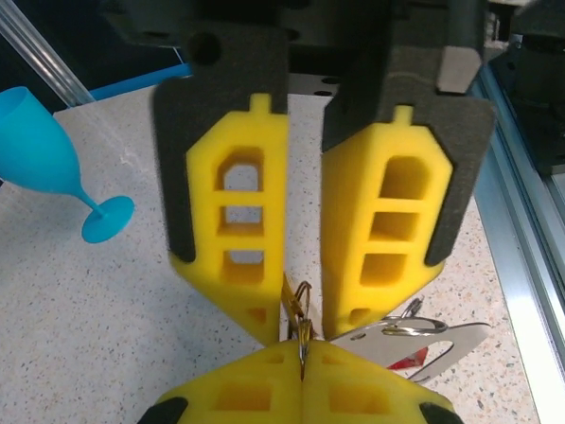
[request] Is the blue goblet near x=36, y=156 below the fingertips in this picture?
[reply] No.
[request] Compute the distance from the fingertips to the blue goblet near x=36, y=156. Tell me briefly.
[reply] I'd put it at 379 millimetres.
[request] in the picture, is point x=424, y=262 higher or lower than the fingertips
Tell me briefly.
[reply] Point x=424, y=262 is higher in the picture.
